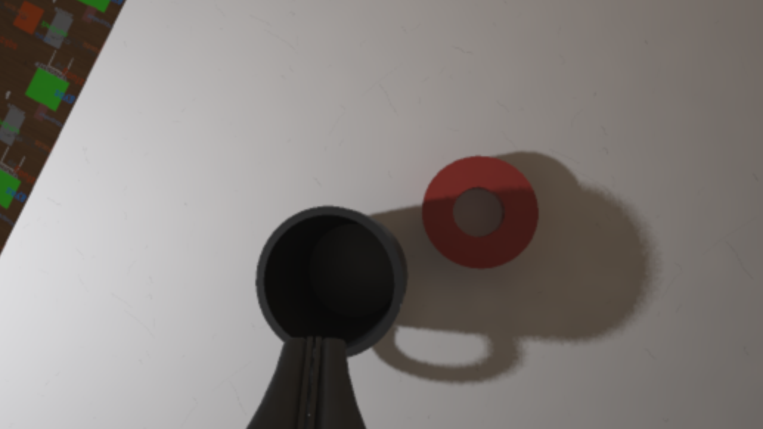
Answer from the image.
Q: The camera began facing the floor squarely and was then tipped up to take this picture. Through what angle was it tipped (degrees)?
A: 8
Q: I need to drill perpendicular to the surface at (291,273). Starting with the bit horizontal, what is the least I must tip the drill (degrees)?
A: 4
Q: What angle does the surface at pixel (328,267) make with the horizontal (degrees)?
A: 0
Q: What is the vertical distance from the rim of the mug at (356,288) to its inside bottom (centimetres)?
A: 7
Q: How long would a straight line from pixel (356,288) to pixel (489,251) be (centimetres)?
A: 9
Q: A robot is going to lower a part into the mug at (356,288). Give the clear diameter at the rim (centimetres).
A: 7
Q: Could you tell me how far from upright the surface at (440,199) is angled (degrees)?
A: 90
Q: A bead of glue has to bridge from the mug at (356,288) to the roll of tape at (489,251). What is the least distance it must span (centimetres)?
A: 2
